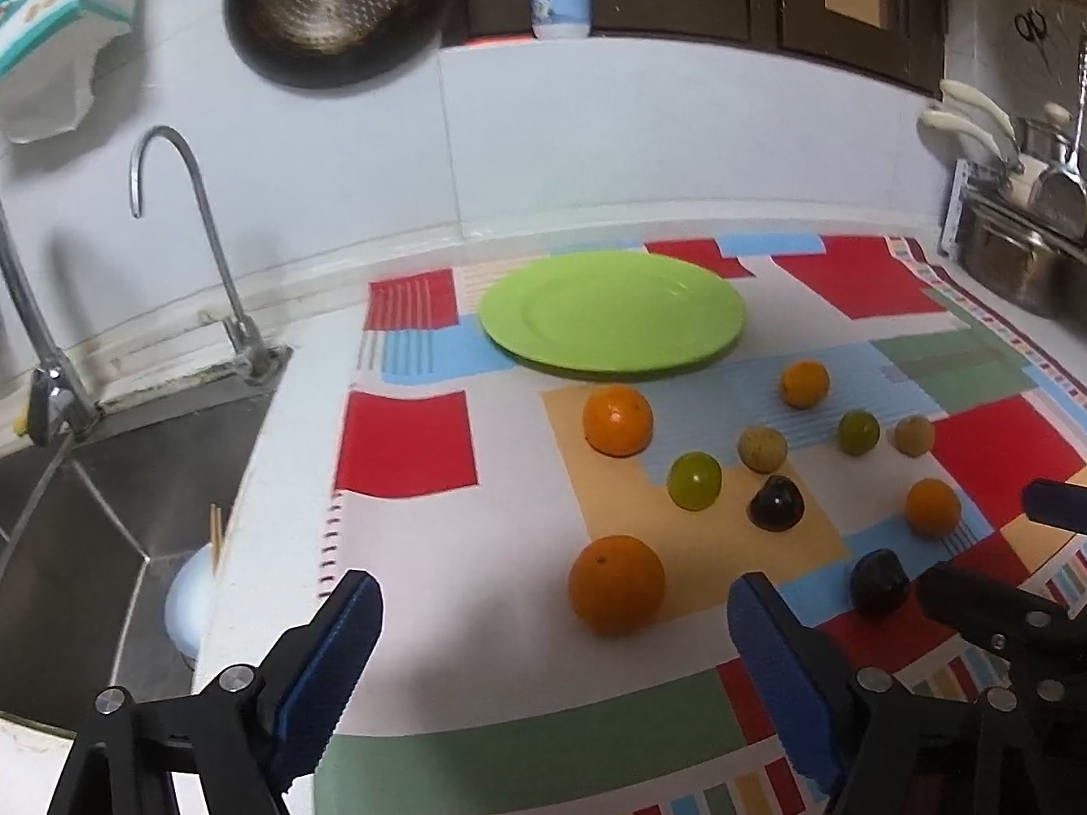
Does the small orange fruit seen at x=616, y=575 have a width larger than 5.3 centimeters? Reply YES or NO.
=> NO
Nearer to camera: the dark fruit seen at x=774, y=509, or the green plate seen at x=593, y=310?
=> The dark fruit is closest.
i need the depth for the small orange fruit seen at x=616, y=575
=> It's roughly 18.9 centimeters from the lens.
